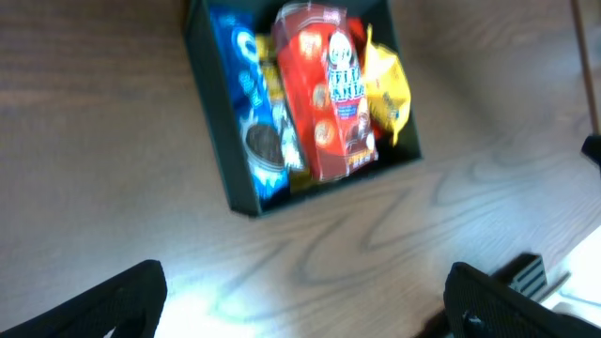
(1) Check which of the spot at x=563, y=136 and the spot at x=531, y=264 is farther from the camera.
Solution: The spot at x=563, y=136
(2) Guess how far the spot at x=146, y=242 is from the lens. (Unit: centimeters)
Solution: Around 27.5cm
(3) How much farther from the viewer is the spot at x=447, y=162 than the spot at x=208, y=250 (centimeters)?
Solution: Around 16.8cm
